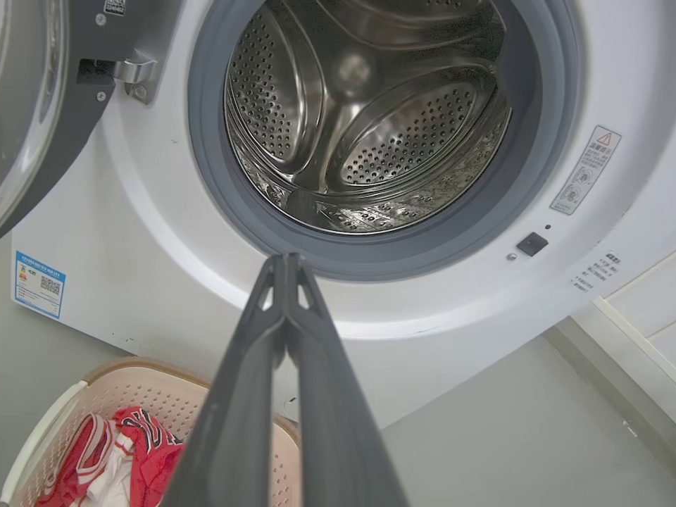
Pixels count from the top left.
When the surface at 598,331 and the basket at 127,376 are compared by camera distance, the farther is the surface at 598,331.
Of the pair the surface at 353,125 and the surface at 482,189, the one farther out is the surface at 353,125.
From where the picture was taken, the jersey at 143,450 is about 389 millimeters away.
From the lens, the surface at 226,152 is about 351 millimeters away.
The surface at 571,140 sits 324 millimeters from the camera.
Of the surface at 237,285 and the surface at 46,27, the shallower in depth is the surface at 46,27.
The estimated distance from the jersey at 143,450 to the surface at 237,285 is 226 millimeters.
